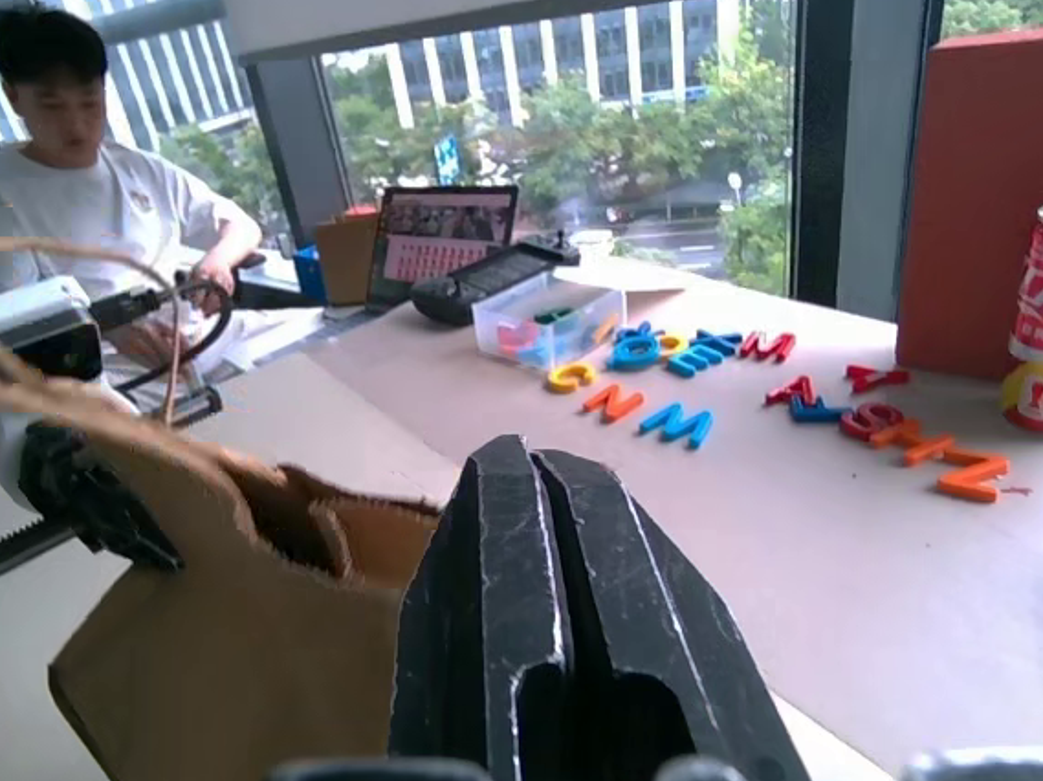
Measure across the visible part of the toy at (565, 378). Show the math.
Real span ≈ 4.4 cm
Edge pixels: (547, 385), (592, 370)
Apparent span = √((592 − 547)² + (385 − 370)²) = 47 px
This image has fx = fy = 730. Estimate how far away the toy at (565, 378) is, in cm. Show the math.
Depth = focal length × real span ÷ apparent span = 730 × 4.4 ÷ 47 = 68.3 cm
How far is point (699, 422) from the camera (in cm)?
54.5
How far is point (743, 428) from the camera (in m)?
0.533
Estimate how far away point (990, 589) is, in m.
0.363
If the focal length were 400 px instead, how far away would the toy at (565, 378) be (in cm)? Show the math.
Depth = focal length × real span ÷ apparent span = 400 × 4.4 ÷ 47 = 37.4 cm
